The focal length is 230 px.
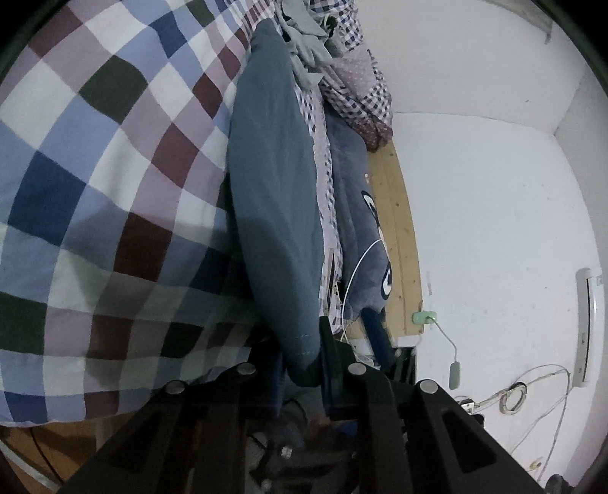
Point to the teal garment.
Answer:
(273,182)

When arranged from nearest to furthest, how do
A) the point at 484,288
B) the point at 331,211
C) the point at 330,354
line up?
1. the point at 330,354
2. the point at 331,211
3. the point at 484,288

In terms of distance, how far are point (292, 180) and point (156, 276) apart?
16.8 centimetres

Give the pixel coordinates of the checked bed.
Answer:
(94, 159)

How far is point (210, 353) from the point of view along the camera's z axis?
138 mm

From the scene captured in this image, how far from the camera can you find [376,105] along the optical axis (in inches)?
34.31

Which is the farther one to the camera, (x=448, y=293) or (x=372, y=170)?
(x=372, y=170)

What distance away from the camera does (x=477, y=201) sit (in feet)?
3.57

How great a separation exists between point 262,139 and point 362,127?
1117mm

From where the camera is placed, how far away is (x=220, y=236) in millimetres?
121

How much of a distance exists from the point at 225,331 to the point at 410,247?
44.75 inches

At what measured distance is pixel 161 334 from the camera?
0.10 m

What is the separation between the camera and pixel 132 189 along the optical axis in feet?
0.23

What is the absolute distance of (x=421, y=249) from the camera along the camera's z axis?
1126 millimetres

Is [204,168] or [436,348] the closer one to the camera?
[204,168]

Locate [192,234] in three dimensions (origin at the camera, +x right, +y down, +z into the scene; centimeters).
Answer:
(-5.1, -1.4, 10.4)

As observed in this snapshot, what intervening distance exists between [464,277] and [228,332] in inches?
50.75

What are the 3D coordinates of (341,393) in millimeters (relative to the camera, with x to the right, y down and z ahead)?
(15, 46, 74)

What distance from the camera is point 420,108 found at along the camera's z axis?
127.0cm
